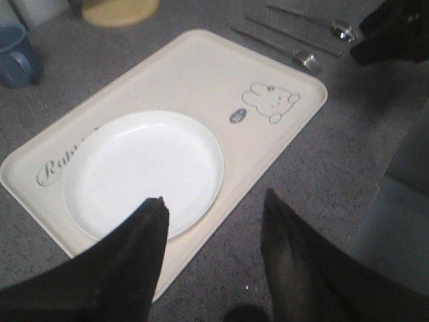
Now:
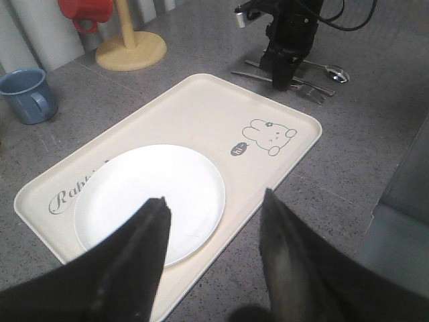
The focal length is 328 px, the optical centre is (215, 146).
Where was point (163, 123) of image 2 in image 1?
[157, 87]
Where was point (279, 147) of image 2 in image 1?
[281, 114]
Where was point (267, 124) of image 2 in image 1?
[268, 88]
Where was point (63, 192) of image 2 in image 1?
[51, 161]
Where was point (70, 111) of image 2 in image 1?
[56, 73]
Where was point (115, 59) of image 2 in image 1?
[103, 13]
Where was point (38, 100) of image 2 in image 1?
[19, 60]
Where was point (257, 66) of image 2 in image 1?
[258, 22]
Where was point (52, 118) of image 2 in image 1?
[37, 80]
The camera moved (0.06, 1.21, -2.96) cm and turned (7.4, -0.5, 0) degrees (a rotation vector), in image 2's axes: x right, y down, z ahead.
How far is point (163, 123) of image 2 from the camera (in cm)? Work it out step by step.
In image 1: (157, 87)
Lens distortion: small
Without the rotation = (157, 87) rotated by (-7.4, 0.5, 0) degrees = (161, 130)
Disparity in y = 130 − 123 = 7 px, too small to triangulate
Depth ≈ 53.2 cm
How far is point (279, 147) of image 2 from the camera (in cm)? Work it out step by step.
In image 1: (281, 114)
Lens distortion: small
Without the rotation = (281, 114) rotated by (-7.4, 0.5, 0) degrees = (284, 156)
Disparity in y = 156 − 147 = 9 px, too small to triangulate
Depth ≈ 47.9 cm
